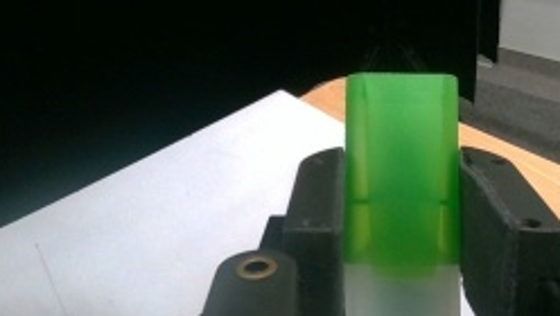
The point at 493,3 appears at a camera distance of 163.5 cm.
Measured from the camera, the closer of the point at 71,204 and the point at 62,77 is the point at 71,204.
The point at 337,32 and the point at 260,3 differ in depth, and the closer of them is the point at 260,3.
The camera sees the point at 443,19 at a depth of 128.7 cm.
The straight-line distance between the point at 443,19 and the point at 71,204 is 110.1 cm.
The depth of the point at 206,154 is 51.7 cm.
